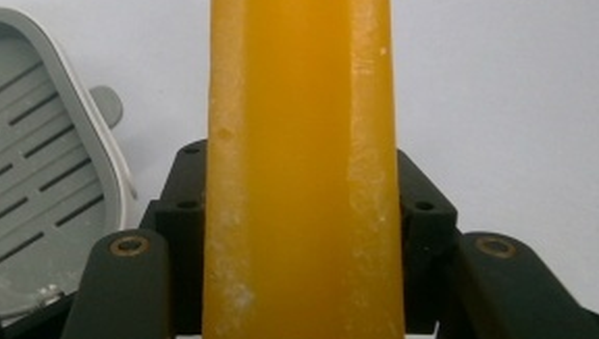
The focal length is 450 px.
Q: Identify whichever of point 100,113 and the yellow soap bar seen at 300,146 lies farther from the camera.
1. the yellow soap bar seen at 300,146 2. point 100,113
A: 2
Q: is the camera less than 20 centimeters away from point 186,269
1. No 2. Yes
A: 2
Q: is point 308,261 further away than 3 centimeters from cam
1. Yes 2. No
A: 1
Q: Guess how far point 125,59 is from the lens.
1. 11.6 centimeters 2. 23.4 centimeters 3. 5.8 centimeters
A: 2
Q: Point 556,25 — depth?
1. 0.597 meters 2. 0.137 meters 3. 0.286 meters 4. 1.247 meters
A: 3
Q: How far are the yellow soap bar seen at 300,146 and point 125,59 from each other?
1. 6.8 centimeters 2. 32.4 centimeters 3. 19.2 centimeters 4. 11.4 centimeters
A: 3
